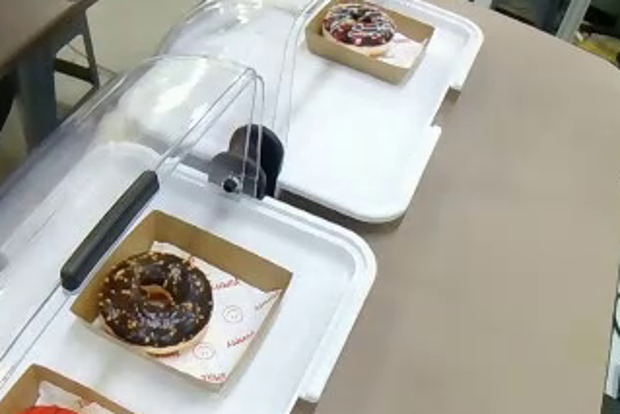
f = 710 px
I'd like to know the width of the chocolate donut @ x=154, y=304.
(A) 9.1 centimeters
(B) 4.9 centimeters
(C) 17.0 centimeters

(A) 9.1 centimeters

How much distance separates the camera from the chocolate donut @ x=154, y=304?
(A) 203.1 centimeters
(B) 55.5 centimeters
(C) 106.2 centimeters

(B) 55.5 centimeters

